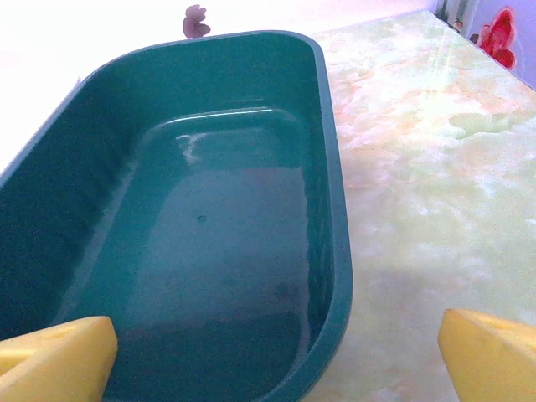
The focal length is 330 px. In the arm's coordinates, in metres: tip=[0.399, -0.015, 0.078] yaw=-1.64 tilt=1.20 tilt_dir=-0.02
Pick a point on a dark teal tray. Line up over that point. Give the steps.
Dark teal tray: at (172, 205)
Going straight down, the gripper lands at: (297, 388)
Gap right in the image ≈ -0.076 m
Gap up in the image ≈ 0.111 m
Image right, in the arm's axes = (cos(yaw), sin(yaw)) = (cos(-1.64), sin(-1.64)) = (-0.069, -0.998)
Image up, in the arm's axes = (-sin(yaw), cos(yaw)) = (0.998, -0.069)
Move = gap right × image right + gap up × image up = -0.076 × (-0.069, -0.998) + 0.111 × (0.998, -0.069) = (0.116, 0.068) m
New position = tip + move = (0.399, -0.015) + (0.116, 0.068) = (0.515, 0.053) m
Distance to move = √(0.116² + 0.068²) = 0.134 m
Already lined up (within 0.02 m)? 0.134 ≥ 0.02, so no
